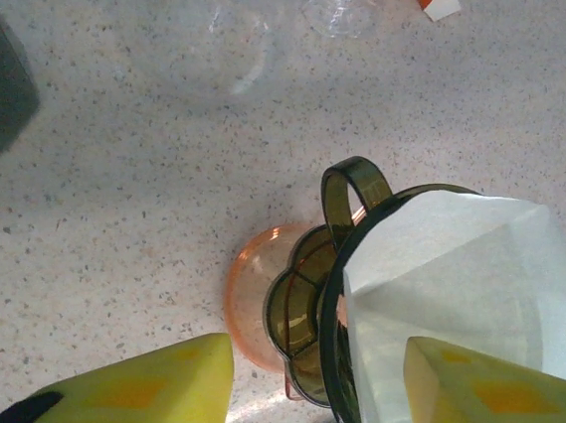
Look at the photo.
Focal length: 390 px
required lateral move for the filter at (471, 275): right
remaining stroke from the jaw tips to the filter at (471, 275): 67 mm
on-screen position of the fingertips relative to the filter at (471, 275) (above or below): below
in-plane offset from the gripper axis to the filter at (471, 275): 65 mm right, then 25 mm down
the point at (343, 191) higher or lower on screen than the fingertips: higher
